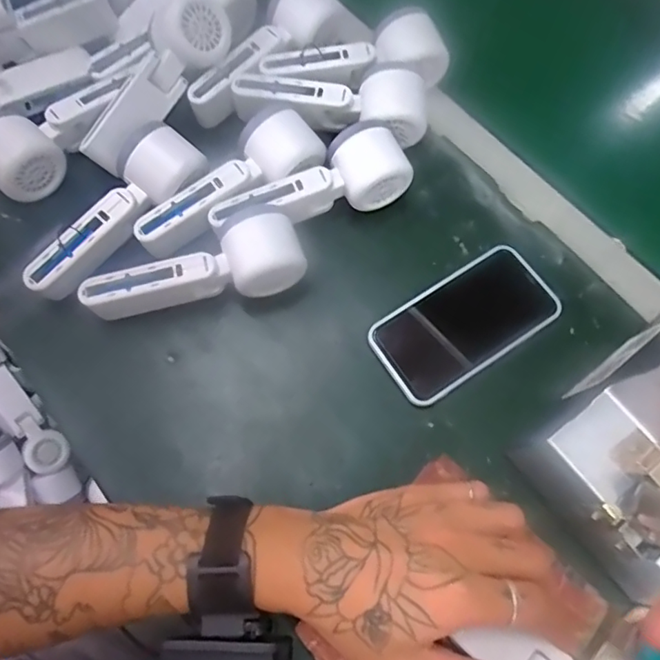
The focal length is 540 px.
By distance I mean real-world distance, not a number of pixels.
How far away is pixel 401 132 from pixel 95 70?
265 millimetres

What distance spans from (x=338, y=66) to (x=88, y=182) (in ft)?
0.80

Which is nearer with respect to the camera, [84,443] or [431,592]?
[431,592]

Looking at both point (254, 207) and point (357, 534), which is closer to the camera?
point (357, 534)

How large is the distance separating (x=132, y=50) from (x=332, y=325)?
0.29 metres

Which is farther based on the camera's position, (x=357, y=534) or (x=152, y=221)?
(x=152, y=221)

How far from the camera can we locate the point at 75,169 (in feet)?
1.50

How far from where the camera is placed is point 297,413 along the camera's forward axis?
40.7 cm

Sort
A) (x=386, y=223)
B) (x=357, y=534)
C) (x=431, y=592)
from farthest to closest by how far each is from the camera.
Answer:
(x=386, y=223) → (x=357, y=534) → (x=431, y=592)

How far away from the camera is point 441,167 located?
474 millimetres

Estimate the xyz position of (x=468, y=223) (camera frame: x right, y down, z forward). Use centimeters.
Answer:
(11.9, -9.2, 46.4)

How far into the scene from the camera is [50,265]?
0.38 metres

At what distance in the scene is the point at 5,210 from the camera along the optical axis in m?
0.43

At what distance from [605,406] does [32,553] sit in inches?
13.48

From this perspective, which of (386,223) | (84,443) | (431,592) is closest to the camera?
(431,592)

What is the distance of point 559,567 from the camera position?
1.122 ft

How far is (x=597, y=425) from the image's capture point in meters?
0.34

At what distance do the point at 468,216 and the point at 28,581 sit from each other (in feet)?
1.33

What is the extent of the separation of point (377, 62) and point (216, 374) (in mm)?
301

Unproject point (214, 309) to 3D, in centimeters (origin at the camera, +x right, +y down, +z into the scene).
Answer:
(-9.3, -1.7, 42.8)

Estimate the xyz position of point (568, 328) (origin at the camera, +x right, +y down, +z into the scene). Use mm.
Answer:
(188, -2, 433)

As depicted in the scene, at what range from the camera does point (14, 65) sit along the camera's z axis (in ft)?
1.44

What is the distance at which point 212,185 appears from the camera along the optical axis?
41.0 cm
